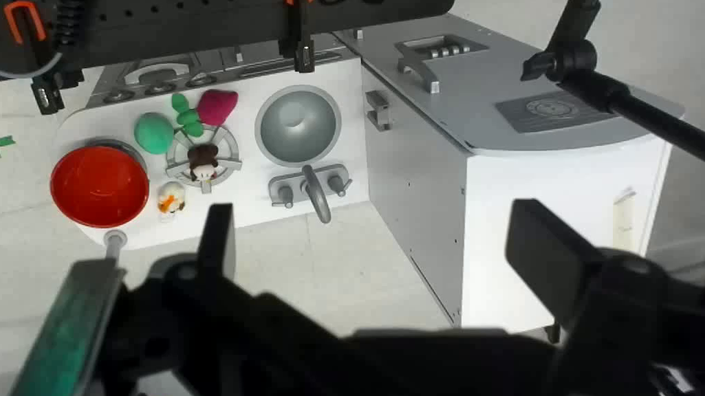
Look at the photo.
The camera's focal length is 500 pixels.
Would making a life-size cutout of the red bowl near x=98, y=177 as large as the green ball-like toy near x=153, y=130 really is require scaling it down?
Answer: yes
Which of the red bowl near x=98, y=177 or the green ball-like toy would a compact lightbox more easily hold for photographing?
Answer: the green ball-like toy
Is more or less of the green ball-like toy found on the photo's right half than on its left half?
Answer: less
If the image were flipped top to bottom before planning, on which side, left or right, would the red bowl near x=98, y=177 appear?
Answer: left
